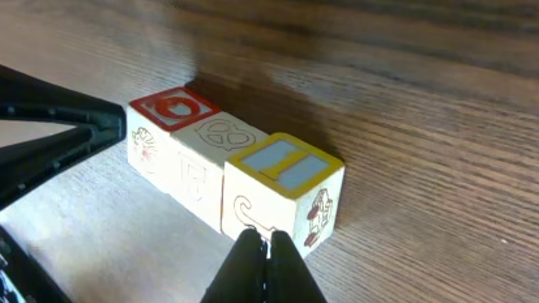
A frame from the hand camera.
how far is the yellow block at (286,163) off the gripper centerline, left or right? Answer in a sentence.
Seen from the wrist camera, the yellow block at (286,163) is offset from the fingertips by 8 millimetres to the right.
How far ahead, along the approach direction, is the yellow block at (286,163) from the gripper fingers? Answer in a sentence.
To be level with the yellow block at (286,163), the gripper must still advance 48 millimetres.
